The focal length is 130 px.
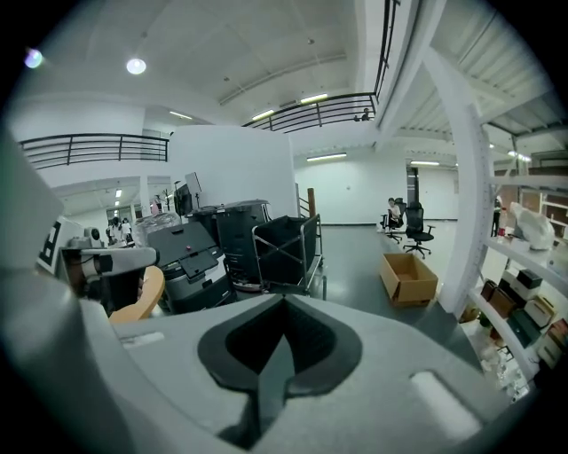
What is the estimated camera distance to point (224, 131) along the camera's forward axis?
6.648 feet

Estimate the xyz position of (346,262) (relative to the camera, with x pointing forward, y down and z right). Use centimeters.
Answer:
(192.7, 53.8, 94.3)

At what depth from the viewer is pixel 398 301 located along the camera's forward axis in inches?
34.59

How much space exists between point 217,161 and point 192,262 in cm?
203.9

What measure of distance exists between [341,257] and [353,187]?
2784mm

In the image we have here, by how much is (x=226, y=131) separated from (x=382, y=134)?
3242mm

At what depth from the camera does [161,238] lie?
801 mm

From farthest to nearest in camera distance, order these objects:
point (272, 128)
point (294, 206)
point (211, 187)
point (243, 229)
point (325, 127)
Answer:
point (272, 128) → point (325, 127) → point (211, 187) → point (294, 206) → point (243, 229)

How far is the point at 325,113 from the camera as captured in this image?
282.7 cm

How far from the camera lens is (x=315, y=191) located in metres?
4.419

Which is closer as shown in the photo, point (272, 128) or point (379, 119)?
point (379, 119)

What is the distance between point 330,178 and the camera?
4123 mm

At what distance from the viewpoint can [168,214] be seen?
115.1 cm

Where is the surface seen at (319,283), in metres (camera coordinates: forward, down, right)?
(1.540, 0.674, 0.410)

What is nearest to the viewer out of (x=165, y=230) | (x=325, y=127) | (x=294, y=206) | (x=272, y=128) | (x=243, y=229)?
(x=165, y=230)

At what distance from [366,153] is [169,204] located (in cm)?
571.1

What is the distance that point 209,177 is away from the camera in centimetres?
224.4

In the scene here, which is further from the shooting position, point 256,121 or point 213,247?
point 256,121

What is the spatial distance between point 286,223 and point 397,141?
4391mm

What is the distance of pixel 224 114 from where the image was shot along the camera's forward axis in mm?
4518

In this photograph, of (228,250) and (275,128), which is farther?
(275,128)

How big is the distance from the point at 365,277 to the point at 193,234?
6.333 ft

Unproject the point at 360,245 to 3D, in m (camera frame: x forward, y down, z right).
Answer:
(2.531, 0.352, 1.548)
